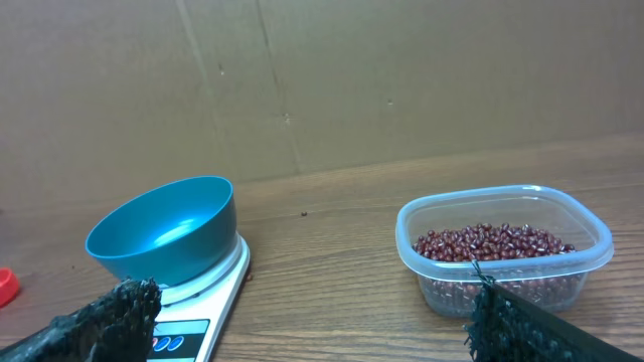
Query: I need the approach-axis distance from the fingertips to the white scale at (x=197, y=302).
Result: 188 millimeters
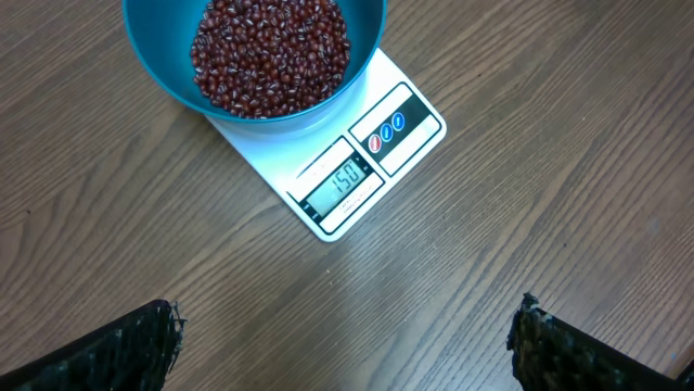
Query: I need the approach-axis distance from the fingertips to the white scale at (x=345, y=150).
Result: 216 millimeters
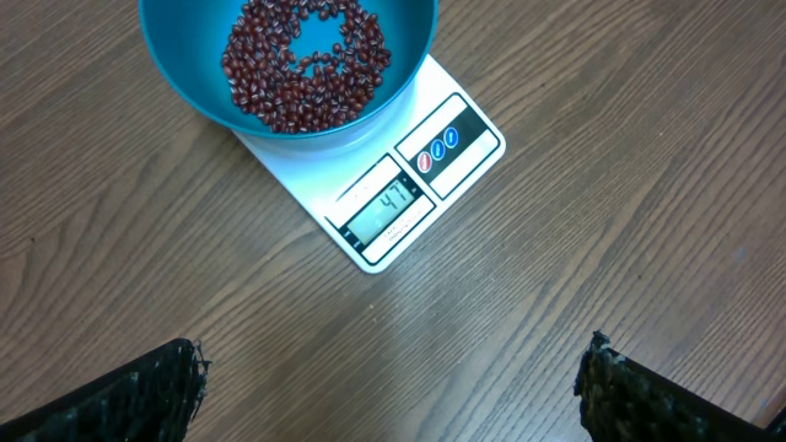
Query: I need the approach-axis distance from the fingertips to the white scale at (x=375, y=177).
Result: 212 millimeters
